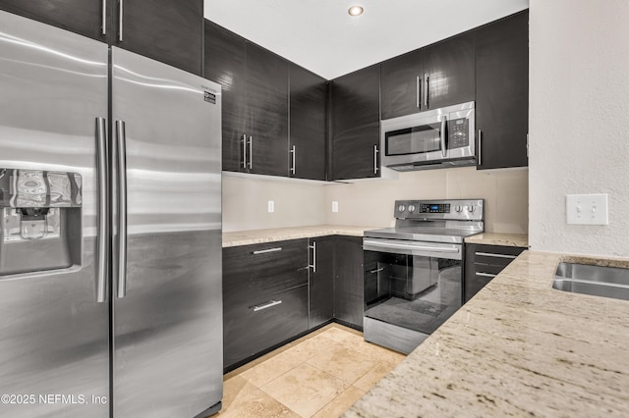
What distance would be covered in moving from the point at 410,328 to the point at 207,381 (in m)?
1.44

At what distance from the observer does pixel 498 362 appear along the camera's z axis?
438 mm

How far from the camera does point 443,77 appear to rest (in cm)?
232

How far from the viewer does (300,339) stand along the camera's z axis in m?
2.54

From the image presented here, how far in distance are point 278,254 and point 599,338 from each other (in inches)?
76.0

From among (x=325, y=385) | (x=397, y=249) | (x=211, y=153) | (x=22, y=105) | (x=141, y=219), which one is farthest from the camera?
(x=397, y=249)

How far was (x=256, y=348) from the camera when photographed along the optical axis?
215 centimetres

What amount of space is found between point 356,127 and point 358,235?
1014 mm

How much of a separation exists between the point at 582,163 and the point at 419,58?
1562 millimetres

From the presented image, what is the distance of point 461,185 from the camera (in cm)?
258

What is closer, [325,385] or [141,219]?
[141,219]

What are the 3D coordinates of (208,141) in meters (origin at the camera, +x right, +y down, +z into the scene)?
(-0.55, -0.35, 1.59)

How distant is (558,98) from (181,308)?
195 cm

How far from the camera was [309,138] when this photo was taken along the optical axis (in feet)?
9.16

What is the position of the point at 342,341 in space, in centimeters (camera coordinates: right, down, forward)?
(23, 109, 250)

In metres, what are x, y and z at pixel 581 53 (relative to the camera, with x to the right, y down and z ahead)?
(1.10, -0.64, 1.26)

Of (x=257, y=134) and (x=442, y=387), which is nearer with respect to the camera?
(x=442, y=387)

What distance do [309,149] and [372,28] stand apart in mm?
1076

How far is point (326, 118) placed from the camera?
2986 millimetres

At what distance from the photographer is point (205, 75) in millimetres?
2023

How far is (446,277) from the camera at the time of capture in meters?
2.10

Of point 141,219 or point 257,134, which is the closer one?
point 141,219

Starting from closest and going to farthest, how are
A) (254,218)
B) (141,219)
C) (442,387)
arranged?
(442,387) < (141,219) < (254,218)
